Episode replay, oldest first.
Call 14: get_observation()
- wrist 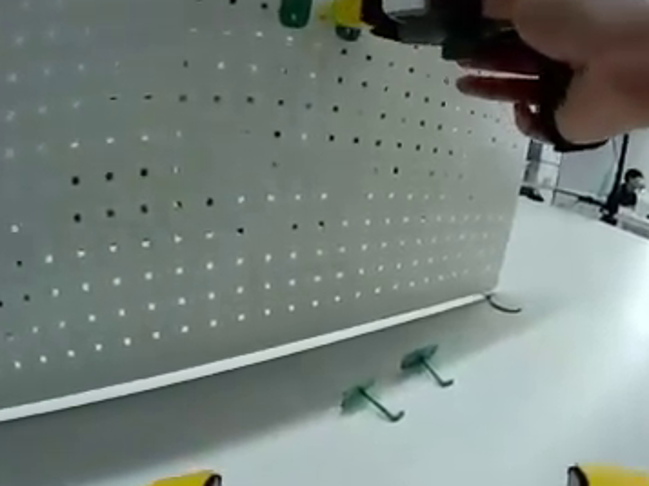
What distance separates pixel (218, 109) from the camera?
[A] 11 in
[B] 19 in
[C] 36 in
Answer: [A] 11 in
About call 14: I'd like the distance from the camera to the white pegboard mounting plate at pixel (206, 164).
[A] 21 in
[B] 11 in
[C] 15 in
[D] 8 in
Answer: [B] 11 in
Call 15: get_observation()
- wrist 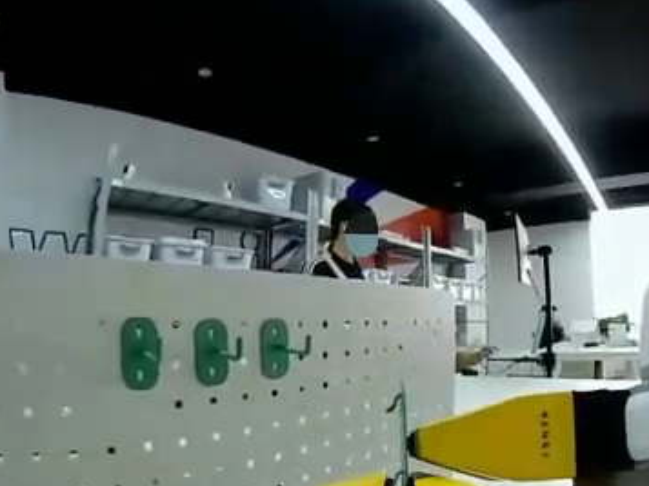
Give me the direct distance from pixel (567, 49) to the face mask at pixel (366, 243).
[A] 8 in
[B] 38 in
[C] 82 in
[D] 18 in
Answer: [C] 82 in
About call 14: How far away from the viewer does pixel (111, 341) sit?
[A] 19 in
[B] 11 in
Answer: [B] 11 in
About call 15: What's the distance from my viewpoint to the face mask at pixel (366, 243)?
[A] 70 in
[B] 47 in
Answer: [A] 70 in
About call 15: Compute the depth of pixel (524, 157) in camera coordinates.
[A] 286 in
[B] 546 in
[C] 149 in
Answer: [C] 149 in
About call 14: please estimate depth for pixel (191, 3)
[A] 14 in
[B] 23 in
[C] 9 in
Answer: [C] 9 in
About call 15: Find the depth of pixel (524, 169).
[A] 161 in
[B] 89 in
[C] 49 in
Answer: [A] 161 in
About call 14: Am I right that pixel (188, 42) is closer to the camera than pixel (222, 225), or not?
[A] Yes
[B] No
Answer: [A] Yes
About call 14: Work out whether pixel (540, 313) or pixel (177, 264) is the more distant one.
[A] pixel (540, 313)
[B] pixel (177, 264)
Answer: [A] pixel (540, 313)
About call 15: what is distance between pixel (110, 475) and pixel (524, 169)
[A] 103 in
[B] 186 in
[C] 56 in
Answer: [B] 186 in
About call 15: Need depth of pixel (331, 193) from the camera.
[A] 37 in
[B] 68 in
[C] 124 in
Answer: [C] 124 in
